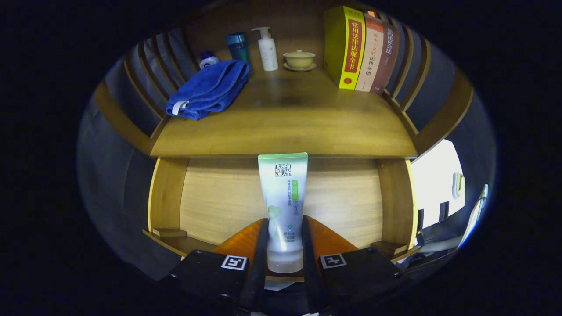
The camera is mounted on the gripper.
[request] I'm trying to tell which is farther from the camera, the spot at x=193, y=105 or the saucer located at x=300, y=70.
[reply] The saucer located at x=300, y=70.
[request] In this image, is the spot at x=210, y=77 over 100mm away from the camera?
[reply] Yes.
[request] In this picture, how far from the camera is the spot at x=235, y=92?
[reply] 243mm.
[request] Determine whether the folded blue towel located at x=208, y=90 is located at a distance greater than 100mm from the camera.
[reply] Yes.
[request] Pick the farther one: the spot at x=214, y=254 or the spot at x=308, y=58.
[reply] The spot at x=308, y=58.
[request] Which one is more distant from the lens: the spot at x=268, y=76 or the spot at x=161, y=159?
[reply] The spot at x=268, y=76.
